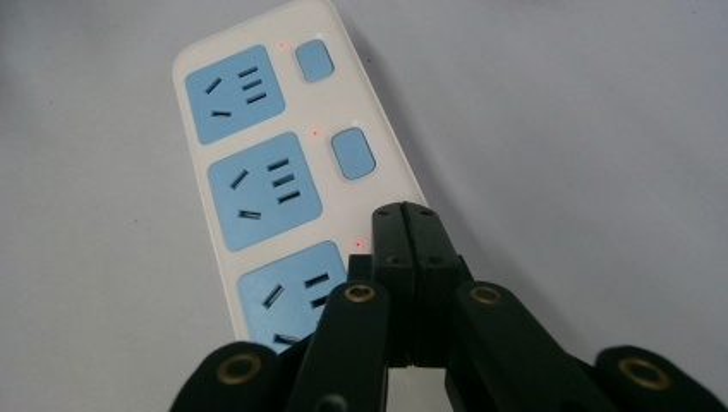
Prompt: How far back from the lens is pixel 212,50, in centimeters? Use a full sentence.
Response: Seen from the camera, pixel 212,50 lies at a depth of 14.7cm.

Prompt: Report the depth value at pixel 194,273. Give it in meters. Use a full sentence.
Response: Relative to the camera, pixel 194,273 sits at a depth of 0.152m.

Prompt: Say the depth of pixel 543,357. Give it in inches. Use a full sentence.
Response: Relative to the camera, pixel 543,357 sits at a depth of 2.1in.

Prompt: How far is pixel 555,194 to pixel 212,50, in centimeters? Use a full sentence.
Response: Between pixel 555,194 and pixel 212,50, the distance is 14.3cm.

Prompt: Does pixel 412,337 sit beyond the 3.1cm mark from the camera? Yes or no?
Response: yes

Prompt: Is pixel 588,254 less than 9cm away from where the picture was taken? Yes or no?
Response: no

